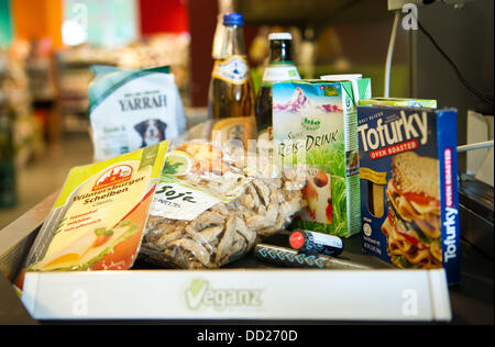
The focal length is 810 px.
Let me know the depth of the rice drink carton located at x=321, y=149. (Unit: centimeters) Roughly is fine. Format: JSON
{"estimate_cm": 101}
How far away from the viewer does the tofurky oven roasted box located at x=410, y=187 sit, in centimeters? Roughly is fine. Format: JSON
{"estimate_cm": 86}
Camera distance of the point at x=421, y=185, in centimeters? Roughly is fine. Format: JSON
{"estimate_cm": 84}
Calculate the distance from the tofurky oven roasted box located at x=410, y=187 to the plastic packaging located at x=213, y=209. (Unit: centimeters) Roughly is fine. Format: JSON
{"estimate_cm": 23}
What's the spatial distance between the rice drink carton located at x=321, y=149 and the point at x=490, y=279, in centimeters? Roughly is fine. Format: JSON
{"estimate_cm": 27}
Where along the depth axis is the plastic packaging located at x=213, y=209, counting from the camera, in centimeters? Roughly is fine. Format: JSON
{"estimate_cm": 94}
